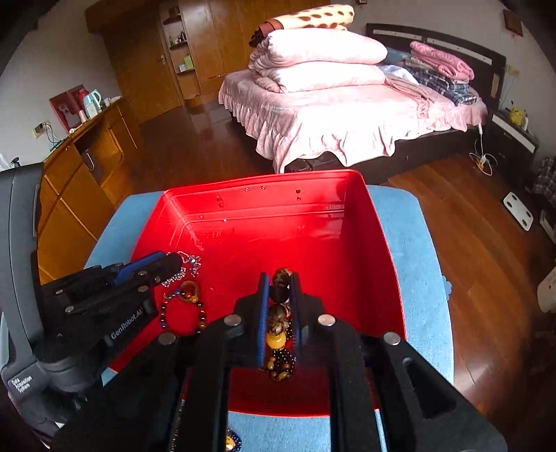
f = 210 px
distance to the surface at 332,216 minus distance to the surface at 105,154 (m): -1.019
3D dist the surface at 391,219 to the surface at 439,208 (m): 0.951
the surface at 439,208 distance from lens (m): 0.894
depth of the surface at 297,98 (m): 0.761
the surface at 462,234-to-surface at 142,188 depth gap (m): 0.660
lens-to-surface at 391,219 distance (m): 0.258
